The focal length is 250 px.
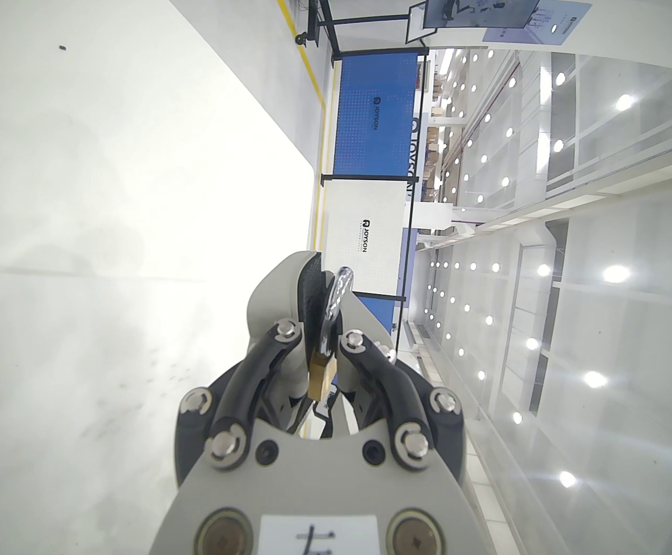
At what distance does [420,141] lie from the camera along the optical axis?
3042mm

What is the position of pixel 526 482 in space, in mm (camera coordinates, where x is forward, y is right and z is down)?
(3697, 2949, 3179)

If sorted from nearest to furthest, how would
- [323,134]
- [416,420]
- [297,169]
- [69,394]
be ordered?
[416,420] < [69,394] < [297,169] < [323,134]

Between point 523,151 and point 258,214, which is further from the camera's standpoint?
point 523,151

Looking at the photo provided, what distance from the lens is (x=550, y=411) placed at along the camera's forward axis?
11.884ft

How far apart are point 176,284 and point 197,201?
0.09 meters

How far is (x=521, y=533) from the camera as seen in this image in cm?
343.7

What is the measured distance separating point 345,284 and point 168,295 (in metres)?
0.22

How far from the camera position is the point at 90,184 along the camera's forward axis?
0.16 meters

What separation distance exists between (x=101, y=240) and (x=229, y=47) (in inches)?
62.67

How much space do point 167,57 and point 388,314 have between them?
310.0 centimetres

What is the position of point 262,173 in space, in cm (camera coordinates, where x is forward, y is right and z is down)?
(39.7, -11.8, -16.7)

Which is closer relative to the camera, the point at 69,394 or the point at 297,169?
the point at 69,394

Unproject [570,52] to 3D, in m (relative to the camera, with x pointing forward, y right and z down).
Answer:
(2.274, 2.366, -2.259)

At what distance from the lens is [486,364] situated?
5.04 meters

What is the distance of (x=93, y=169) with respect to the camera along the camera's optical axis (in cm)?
16.2

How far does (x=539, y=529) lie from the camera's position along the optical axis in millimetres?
3278

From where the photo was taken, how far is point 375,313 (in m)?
3.15

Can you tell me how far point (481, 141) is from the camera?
16.731 ft

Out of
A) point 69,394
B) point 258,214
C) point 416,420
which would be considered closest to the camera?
point 416,420

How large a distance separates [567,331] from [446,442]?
15.854 ft

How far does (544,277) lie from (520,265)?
517 mm

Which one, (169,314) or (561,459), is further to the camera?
(561,459)
